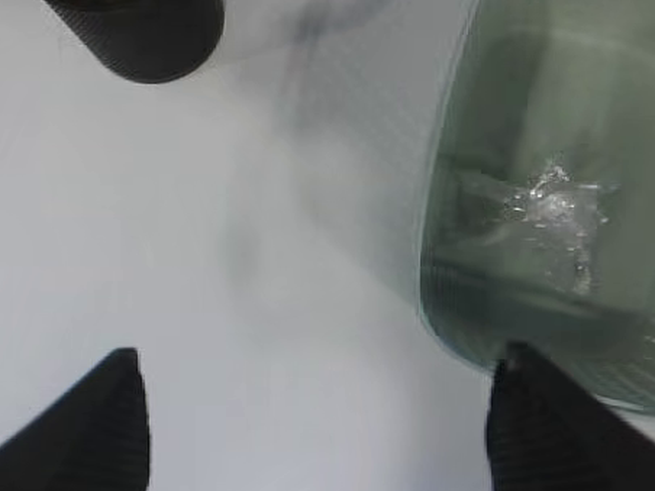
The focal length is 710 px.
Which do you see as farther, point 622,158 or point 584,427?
point 622,158

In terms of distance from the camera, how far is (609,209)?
0.384 metres

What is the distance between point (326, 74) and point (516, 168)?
4.60 inches

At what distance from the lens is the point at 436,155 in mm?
377

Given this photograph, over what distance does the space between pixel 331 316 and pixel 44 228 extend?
164mm

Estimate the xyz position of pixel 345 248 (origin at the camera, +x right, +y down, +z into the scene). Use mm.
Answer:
(10, 2, 389)

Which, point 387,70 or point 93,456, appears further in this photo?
point 387,70

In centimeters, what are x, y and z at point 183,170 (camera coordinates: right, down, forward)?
(-8.0, -4.2, 39.2)

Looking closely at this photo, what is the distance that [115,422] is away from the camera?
0.102 m

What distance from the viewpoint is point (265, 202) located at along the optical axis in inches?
15.39

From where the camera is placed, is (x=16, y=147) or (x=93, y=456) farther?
(x=16, y=147)

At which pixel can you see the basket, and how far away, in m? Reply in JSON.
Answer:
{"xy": [464, 258], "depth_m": 0.373}

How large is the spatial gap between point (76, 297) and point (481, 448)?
0.231 meters

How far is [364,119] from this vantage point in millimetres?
394

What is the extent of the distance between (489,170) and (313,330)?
12.9 cm

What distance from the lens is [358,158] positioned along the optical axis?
39.3 centimetres

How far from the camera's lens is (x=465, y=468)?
14.94 inches

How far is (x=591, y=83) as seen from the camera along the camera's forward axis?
39.3cm
